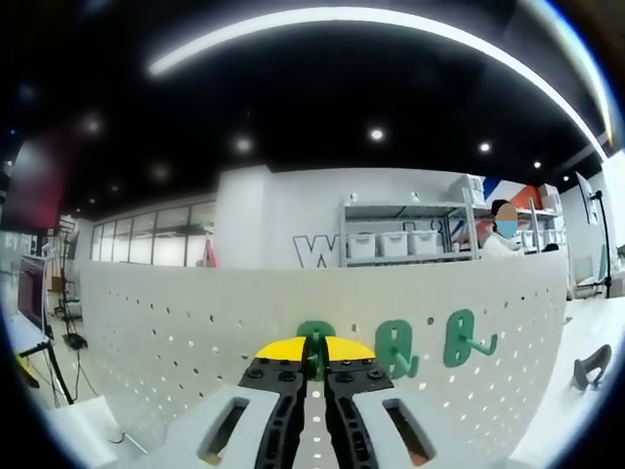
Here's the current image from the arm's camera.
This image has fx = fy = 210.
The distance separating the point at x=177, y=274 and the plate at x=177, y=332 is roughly 2.0 in.
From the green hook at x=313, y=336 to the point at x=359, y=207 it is 80.6 in.
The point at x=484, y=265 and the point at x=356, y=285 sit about 4.0 in from each other.
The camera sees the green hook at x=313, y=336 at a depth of 4.8 in.
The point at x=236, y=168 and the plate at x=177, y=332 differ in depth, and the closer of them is the plate at x=177, y=332.
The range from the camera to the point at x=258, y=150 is 114.0 in.
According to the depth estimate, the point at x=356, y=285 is 4.9 in from the camera.
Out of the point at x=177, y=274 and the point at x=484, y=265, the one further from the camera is the point at x=177, y=274.
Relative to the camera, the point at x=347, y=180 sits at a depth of 107.2 in.
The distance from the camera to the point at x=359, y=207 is 81.7 in.
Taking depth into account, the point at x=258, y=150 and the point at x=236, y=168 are 19.3 in apart.
